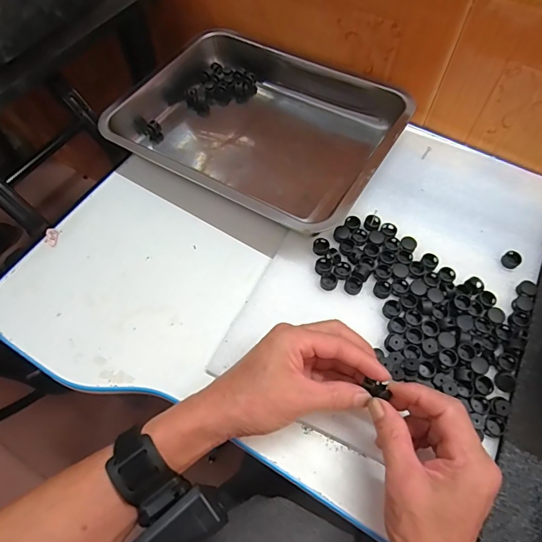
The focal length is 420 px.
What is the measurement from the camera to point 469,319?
0.398 metres

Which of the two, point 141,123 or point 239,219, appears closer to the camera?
point 239,219

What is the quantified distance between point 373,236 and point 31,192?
3.910 feet

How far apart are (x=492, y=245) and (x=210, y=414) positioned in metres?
0.341

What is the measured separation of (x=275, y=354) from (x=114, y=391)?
167 millimetres

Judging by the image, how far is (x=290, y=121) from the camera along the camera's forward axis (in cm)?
54.6

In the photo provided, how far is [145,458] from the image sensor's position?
0.968ft

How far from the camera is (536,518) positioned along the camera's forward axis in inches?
12.53

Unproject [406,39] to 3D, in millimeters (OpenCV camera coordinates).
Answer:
(153, -262, 474)

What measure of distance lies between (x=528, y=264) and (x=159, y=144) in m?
0.451

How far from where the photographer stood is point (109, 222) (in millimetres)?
473

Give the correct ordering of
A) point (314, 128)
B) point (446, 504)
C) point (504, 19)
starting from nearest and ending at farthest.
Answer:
1. point (446, 504)
2. point (504, 19)
3. point (314, 128)

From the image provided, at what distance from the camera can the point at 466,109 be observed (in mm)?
500

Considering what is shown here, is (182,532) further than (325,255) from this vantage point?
No

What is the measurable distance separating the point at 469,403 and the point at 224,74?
0.496 meters

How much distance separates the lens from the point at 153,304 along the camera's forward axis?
423mm

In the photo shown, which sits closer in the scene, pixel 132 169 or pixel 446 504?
pixel 446 504

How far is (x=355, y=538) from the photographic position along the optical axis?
346mm

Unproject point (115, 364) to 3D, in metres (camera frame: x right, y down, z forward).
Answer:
(-0.147, 0.089, 0.396)

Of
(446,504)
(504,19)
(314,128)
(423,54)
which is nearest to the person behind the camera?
(446,504)

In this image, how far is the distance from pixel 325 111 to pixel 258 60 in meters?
0.126

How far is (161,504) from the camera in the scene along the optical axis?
302 millimetres

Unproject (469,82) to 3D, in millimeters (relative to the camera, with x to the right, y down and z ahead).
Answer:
(225, -214, 475)
